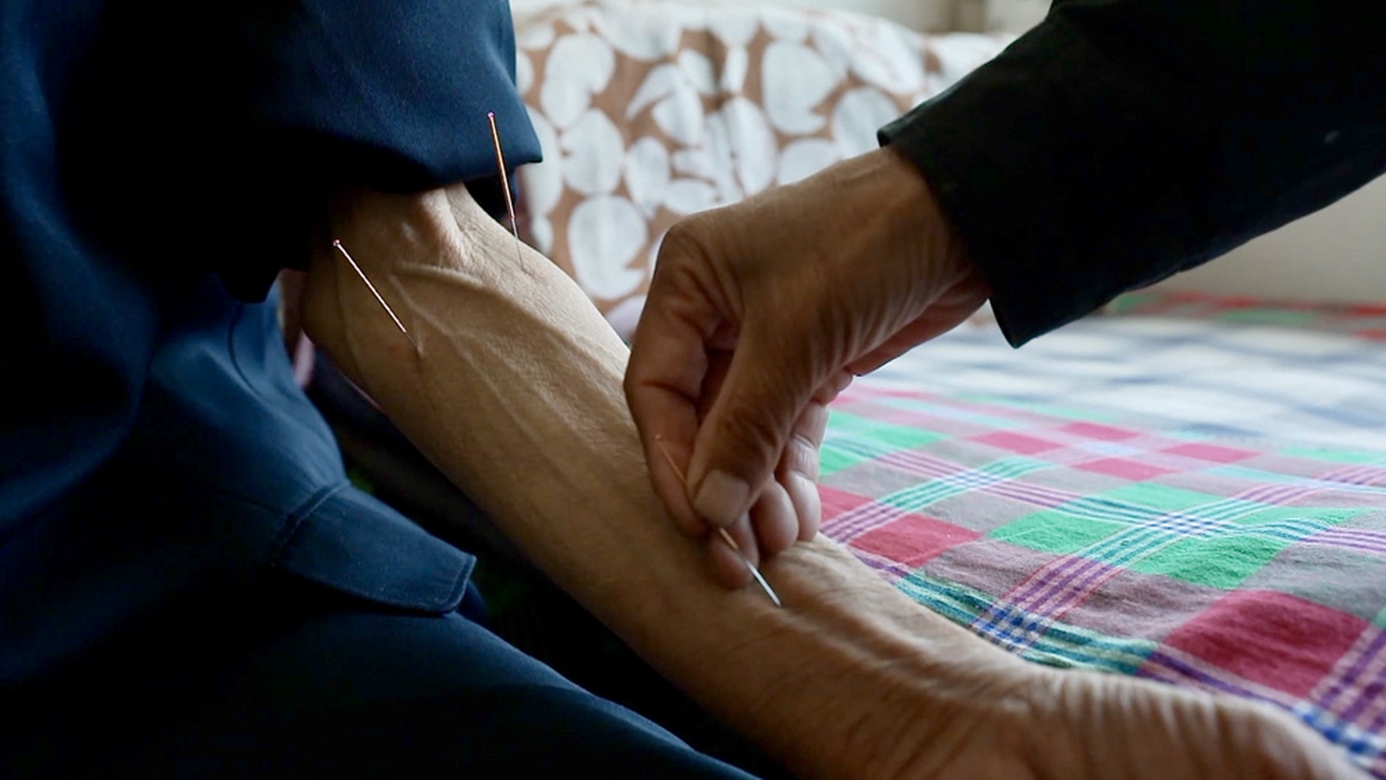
Input: How long do you think the acupuncture needle at x=724, y=531 is?
1) 11.8 cm
2) 39.3 cm
3) 6.5 cm
4) 21.6 cm
Output: 3
